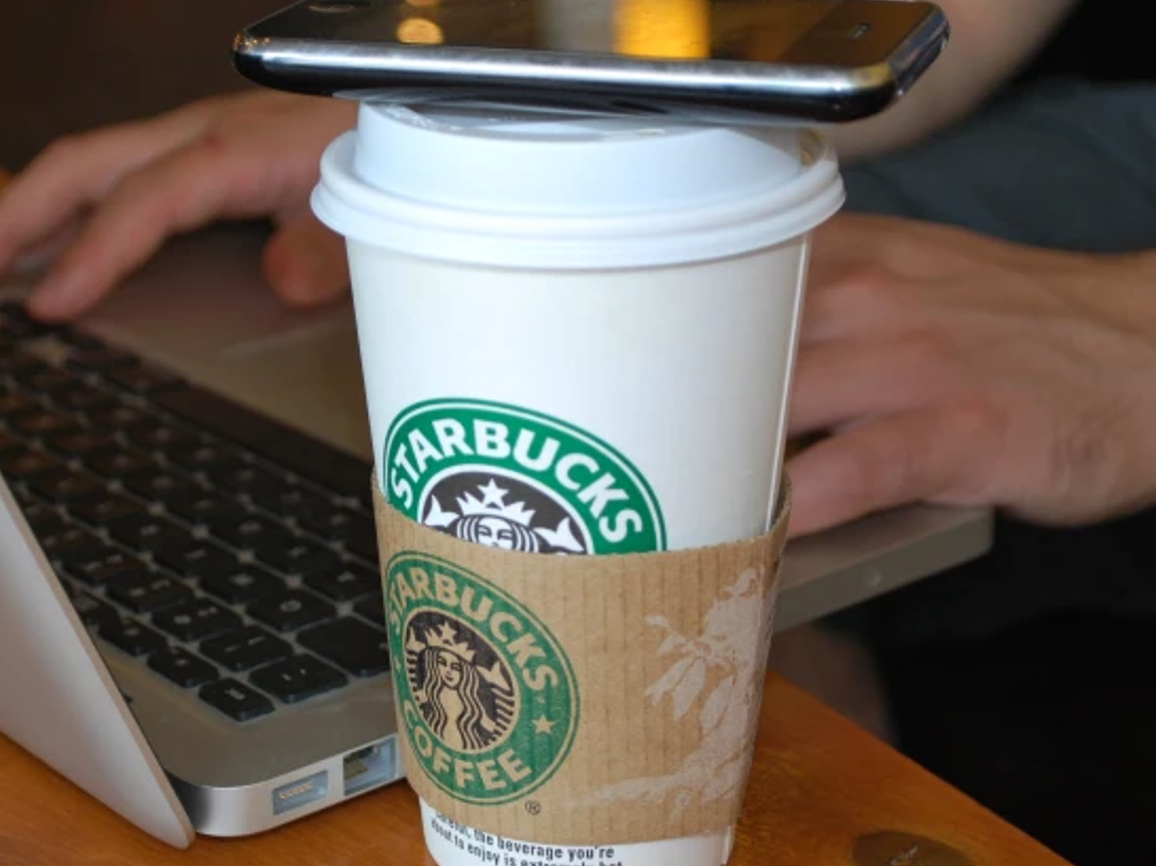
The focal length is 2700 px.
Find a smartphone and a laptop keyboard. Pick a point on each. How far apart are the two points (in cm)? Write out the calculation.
Smartphone: pixel (595, 47), depth ≈ 43.7 cm
Laptop keyboard: pixel (181, 517), depth ≈ 64.0 cm
Gap across the image ≈ 11.3 cm
Depth gap = 64.0 − 43.7 = 20.3 cm
Straight-line distance = √(gap across the image² + depth gap²) = √(11.3² + 20.3²) = 23.2 cm
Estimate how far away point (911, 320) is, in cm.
66.9
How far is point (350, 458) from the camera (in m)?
0.672
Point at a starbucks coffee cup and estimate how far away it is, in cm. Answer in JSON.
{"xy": [574, 384], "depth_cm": 45.4}
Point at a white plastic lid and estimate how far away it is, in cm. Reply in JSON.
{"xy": [572, 189], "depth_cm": 43.8}
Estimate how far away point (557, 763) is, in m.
0.487
